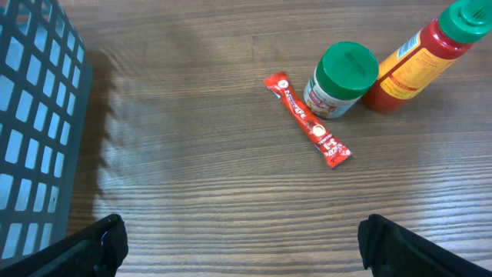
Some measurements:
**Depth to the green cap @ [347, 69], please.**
281 mm from the camera.

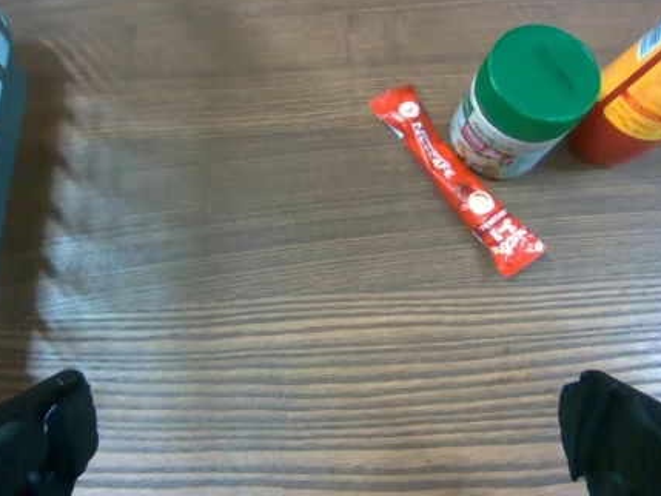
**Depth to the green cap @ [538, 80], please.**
281 mm from the camera.

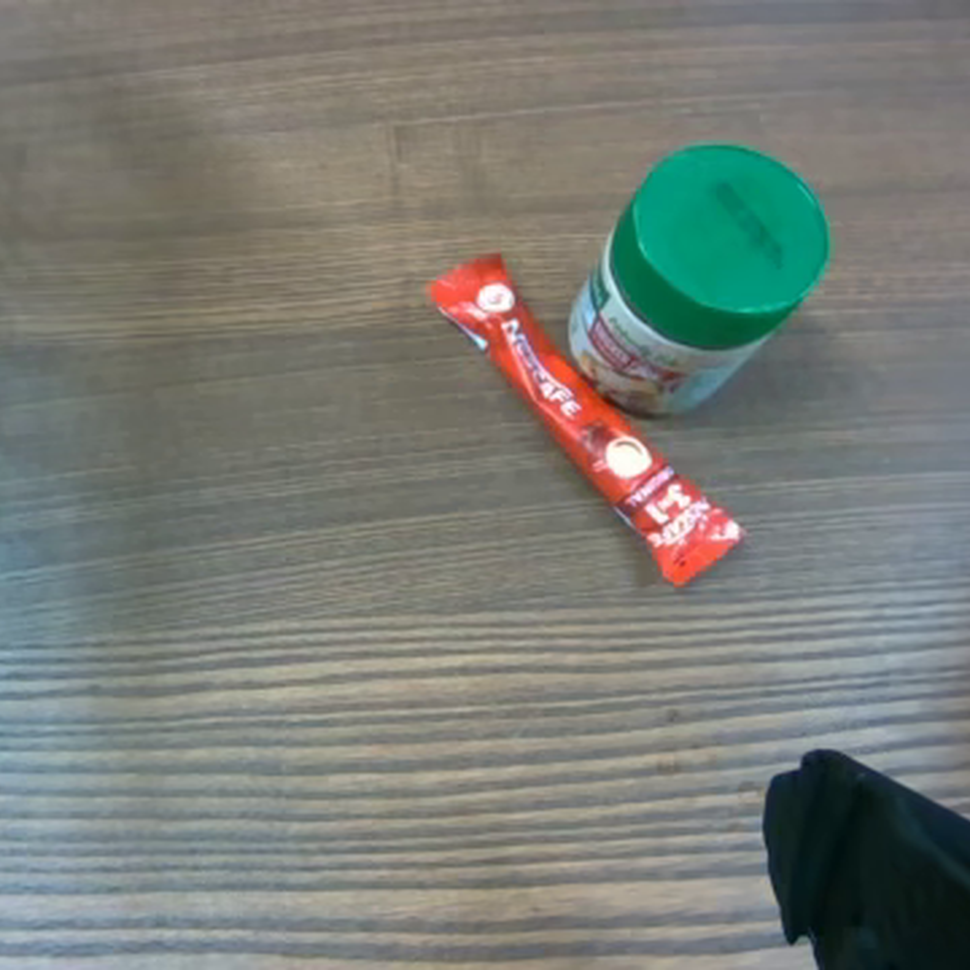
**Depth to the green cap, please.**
283 mm from the camera.

